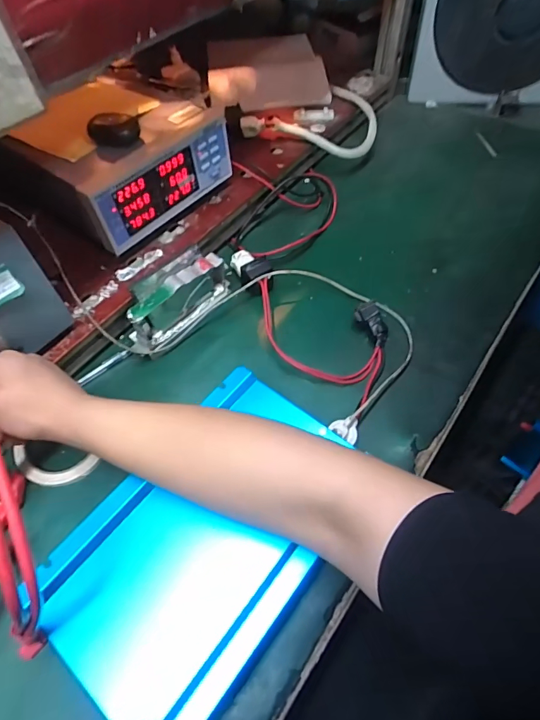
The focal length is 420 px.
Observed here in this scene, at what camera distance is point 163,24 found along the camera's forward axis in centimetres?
37.0

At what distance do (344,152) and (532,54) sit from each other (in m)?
0.47

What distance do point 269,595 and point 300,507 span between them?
0.287ft

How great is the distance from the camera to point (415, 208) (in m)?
0.68

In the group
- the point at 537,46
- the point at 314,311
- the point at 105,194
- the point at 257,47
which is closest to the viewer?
the point at 105,194

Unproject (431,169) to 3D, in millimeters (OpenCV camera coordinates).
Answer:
(286, -339, 725)

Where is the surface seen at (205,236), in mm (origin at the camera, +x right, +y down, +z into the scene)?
(-90, -173, 579)

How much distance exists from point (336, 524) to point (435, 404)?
258 mm

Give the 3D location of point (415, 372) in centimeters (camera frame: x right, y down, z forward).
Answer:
(17.4, 1.4, 49.4)

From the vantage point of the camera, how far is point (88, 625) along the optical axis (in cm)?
33.8

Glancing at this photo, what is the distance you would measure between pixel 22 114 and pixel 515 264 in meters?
0.58

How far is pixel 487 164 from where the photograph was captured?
0.71 metres

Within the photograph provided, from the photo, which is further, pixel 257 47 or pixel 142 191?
pixel 257 47

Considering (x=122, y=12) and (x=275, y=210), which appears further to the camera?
(x=275, y=210)

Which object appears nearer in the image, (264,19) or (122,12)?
(122,12)

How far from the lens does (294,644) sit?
35.7 cm

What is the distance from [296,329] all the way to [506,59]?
74.7 cm

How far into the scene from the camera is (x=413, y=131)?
0.78 metres

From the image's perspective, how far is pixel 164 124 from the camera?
52.8cm

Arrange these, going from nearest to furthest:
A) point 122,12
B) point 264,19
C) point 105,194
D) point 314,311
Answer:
point 122,12, point 105,194, point 314,311, point 264,19

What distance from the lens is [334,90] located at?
779mm

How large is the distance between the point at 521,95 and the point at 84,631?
1.12 m

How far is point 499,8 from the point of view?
737 mm
